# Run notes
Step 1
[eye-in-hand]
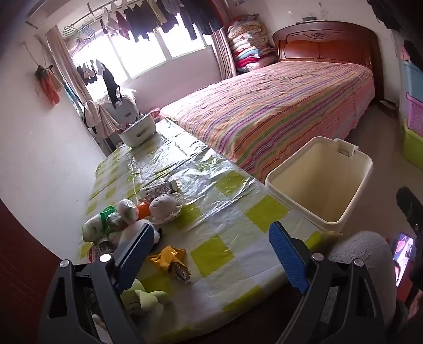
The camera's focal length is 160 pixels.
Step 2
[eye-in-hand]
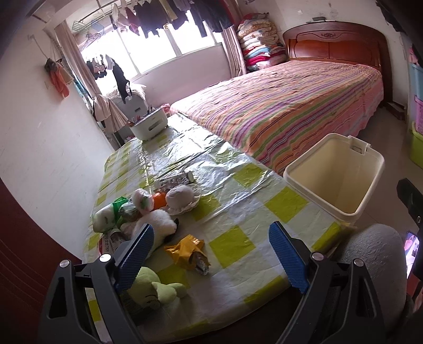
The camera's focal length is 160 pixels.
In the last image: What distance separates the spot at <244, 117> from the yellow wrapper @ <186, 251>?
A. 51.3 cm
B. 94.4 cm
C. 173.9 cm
A

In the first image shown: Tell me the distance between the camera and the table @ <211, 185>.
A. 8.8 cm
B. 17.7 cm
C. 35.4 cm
C

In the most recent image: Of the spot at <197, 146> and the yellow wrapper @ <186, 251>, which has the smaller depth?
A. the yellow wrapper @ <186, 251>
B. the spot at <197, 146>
A

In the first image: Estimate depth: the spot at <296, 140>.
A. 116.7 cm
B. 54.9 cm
B

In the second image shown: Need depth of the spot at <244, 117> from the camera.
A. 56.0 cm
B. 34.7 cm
A

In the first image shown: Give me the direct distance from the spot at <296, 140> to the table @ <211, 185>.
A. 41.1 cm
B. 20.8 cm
A

